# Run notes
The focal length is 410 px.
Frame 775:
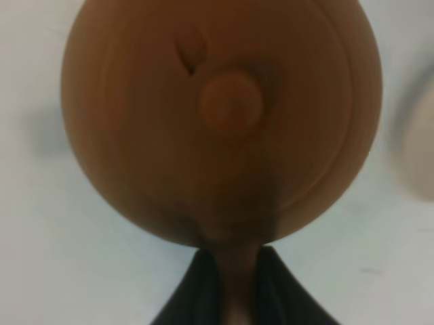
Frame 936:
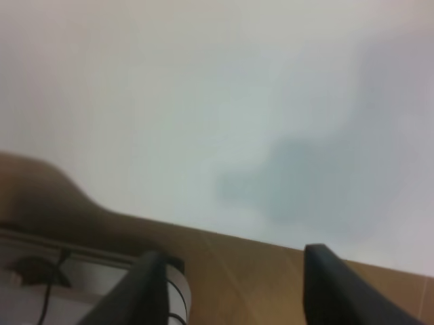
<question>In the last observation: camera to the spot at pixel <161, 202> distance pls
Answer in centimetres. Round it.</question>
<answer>30</answer>
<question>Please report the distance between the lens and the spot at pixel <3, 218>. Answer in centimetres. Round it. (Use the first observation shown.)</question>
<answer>20</answer>
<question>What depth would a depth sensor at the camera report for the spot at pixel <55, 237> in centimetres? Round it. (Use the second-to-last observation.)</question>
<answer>21</answer>
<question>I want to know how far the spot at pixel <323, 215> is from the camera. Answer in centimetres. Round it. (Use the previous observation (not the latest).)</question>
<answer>29</answer>
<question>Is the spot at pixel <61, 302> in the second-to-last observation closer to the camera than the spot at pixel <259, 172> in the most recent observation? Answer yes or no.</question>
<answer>Yes</answer>
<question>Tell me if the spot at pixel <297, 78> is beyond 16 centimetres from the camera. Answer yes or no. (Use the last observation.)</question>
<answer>Yes</answer>
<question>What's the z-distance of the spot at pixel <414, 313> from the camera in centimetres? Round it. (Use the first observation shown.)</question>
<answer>39</answer>
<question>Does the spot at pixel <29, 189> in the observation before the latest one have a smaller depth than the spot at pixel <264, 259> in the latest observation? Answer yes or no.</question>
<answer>Yes</answer>
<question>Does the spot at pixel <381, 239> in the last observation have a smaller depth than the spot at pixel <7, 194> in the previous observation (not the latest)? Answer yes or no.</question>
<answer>No</answer>
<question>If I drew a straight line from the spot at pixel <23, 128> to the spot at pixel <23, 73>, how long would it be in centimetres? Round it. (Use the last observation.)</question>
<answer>4</answer>
